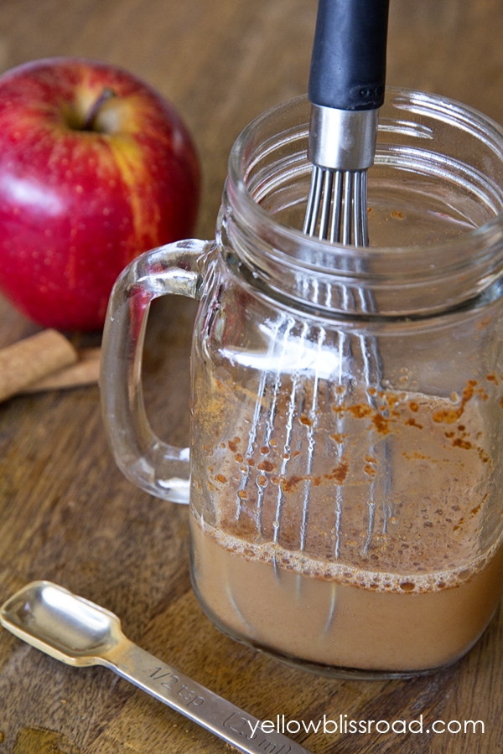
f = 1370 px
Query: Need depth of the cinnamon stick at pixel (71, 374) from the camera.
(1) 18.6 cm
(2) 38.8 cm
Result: (2)
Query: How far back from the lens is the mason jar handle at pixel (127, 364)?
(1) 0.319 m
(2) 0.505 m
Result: (1)
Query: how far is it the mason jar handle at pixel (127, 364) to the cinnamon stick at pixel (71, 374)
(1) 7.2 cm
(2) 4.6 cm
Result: (1)
